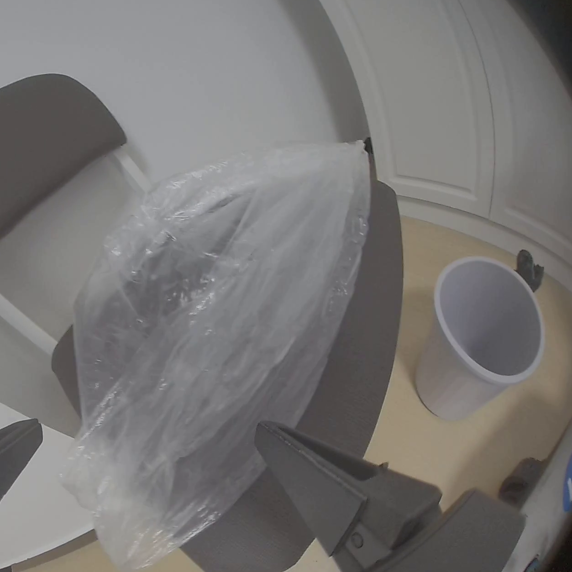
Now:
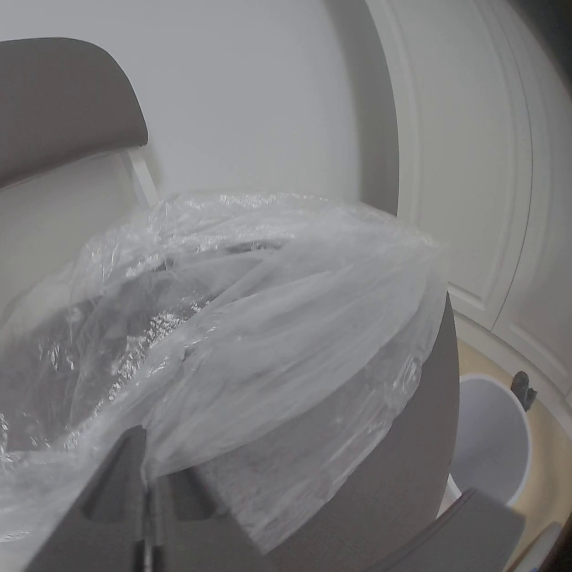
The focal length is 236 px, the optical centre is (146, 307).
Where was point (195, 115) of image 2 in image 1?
[158, 102]
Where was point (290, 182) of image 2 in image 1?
[260, 132]
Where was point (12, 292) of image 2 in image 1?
[54, 294]
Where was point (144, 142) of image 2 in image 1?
[124, 142]
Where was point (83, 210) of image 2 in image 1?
[91, 211]
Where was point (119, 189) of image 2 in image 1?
[115, 185]
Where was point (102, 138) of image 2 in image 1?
[92, 151]
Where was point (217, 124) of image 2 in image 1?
[179, 103]
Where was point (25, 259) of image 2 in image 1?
[57, 264]
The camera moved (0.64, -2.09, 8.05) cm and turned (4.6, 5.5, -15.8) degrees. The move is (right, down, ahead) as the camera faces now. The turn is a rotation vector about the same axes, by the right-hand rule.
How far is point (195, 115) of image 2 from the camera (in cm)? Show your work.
Match in image 1: (158, 102)
Lens distortion: too large to triangulate
Depth by eye ≈ 37.3 cm
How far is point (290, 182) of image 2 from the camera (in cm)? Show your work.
Match in image 1: (260, 132)
Lens distortion: too large to triangulate
Depth by eye ≈ 52.1 cm
